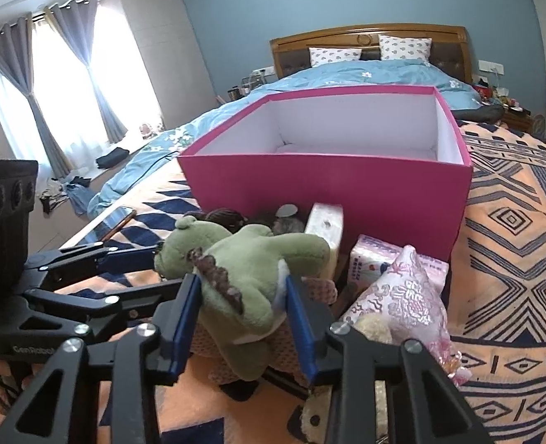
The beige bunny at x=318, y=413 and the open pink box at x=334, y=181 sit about 16 centimeters from each other.
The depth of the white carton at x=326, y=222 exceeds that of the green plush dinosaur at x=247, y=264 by 7 centimeters.
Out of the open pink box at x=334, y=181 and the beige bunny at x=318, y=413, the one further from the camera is the open pink box.
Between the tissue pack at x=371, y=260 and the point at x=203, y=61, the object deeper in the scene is the point at x=203, y=61.
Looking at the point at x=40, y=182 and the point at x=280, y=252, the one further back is the point at x=40, y=182.
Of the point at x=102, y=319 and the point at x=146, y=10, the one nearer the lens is the point at x=102, y=319.
